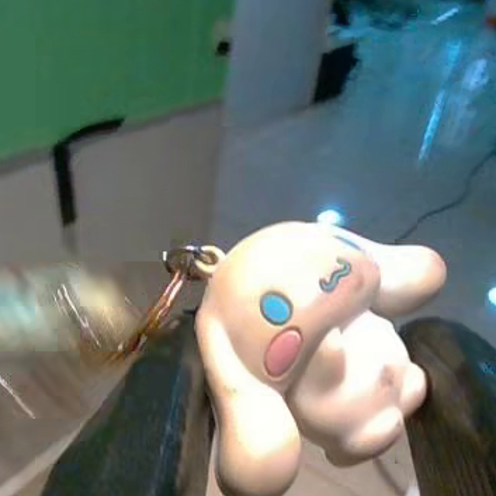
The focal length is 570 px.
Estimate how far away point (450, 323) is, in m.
0.09
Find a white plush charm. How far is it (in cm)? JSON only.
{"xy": [302, 347], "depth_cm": 8.2}
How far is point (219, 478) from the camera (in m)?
0.08
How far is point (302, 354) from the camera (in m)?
0.08
